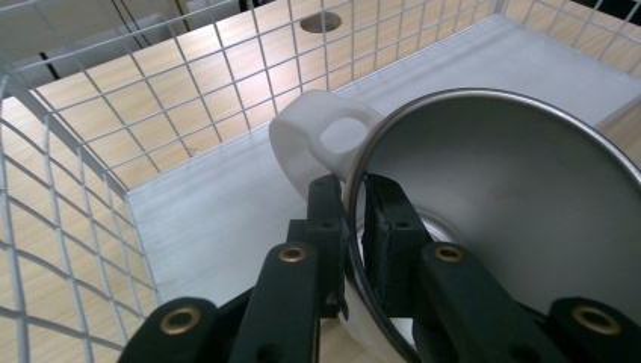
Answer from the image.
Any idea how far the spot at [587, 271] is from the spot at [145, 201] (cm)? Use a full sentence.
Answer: Measured point to point, the spot at [587, 271] and the spot at [145, 201] are 24.0 centimeters apart.
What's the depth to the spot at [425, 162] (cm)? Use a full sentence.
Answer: Looking through the camera, the spot at [425, 162] is about 13.8 centimeters away.
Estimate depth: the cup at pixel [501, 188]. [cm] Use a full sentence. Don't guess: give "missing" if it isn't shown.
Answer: The distance from the camera to the cup at pixel [501, 188] comes out to 13.3 centimeters.
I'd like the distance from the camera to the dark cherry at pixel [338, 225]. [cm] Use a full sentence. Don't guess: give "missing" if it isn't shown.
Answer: missing
